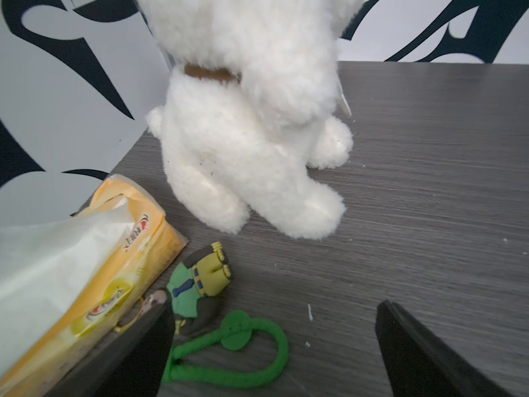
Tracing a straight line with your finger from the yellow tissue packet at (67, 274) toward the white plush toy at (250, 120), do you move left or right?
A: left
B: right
B: right
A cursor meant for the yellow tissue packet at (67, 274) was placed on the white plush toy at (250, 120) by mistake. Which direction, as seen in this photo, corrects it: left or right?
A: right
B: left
B: left
